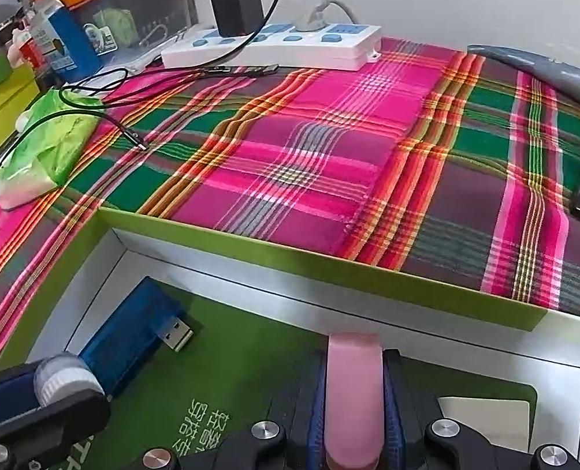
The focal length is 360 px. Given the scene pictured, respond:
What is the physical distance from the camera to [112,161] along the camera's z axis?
0.265 m

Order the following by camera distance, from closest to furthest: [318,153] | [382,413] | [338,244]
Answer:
[382,413] → [338,244] → [318,153]

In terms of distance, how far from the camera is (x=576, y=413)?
88mm

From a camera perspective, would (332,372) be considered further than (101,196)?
No

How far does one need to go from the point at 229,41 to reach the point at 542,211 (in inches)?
13.28

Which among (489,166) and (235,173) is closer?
(489,166)

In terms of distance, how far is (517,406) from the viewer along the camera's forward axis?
3.28 inches

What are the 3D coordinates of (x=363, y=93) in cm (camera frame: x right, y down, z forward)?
(5.4, -11.4, 26.3)

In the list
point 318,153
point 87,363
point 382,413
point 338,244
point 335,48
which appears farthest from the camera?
point 335,48

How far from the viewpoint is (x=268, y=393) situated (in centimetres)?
12.3

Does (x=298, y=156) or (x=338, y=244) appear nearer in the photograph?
(x=338, y=244)

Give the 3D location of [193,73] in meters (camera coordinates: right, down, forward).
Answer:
(-0.111, -0.179, 0.356)

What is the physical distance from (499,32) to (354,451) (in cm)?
50.5

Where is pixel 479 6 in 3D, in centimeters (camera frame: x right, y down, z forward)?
(23.0, -31.6, 35.0)

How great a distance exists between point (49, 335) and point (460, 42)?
1.766 ft

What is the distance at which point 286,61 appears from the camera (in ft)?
1.030

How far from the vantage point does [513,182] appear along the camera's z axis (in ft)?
0.540

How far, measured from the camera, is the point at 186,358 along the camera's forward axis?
0.455ft

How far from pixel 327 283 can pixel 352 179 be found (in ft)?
0.271

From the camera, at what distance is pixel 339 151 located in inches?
8.12

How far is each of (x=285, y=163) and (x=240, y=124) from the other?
61mm

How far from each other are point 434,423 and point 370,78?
0.277 metres

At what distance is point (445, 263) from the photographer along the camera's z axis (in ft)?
0.488
